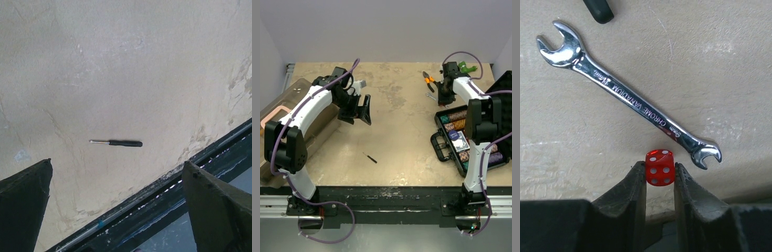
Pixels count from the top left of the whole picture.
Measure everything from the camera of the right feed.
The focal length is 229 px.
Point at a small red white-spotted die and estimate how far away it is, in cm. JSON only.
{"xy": [659, 167], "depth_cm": 13.0}
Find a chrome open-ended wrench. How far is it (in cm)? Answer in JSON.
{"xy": [626, 99], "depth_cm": 14.3}
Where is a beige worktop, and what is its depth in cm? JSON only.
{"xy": [763, 63], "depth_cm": 13.6}
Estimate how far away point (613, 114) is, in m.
0.149
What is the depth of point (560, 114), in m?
0.149
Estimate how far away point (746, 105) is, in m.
0.146
